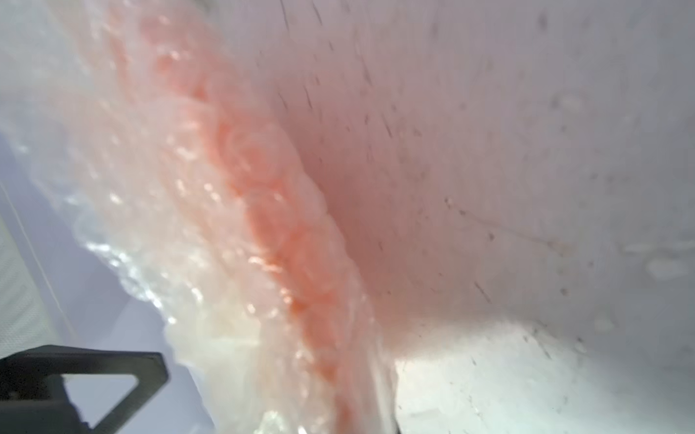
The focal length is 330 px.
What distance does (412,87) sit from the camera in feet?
0.303

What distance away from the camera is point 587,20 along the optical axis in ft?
0.204

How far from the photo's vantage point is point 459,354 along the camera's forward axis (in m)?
0.111

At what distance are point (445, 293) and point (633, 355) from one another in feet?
0.158

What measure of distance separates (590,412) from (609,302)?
33mm

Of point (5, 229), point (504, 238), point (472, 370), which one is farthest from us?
point (5, 229)

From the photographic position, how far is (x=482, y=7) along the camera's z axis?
2.92 inches

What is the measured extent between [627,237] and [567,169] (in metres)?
0.018

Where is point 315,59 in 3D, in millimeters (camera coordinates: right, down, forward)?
(-11, -50, 115)

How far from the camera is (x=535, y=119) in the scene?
0.073 metres

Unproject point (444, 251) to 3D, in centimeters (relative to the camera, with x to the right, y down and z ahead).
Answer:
(3.1, 1.0, 10.2)

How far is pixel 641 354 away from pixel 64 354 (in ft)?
0.757

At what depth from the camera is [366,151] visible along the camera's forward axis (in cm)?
11.2

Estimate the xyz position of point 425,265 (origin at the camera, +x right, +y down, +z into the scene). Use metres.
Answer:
(0.026, 0.015, 0.110)

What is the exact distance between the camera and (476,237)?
9.3 cm

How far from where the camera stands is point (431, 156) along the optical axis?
0.095 m

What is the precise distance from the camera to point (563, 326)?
8.3 centimetres

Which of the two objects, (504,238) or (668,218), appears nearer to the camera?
(668,218)

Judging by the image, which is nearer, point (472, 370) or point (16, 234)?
point (472, 370)

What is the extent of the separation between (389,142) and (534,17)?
47 millimetres

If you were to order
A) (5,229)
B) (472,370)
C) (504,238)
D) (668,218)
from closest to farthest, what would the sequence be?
(668,218)
(504,238)
(472,370)
(5,229)

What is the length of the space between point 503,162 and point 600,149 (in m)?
0.019

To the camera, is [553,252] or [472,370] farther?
[472,370]
